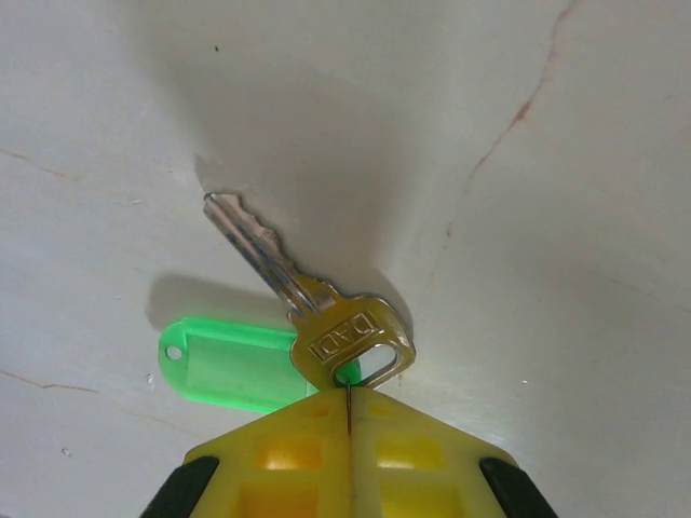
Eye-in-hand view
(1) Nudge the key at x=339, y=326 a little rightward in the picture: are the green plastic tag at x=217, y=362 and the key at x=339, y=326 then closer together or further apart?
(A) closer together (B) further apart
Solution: (B)
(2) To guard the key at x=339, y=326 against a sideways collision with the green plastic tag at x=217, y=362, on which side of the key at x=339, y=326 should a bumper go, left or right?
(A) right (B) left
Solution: (B)
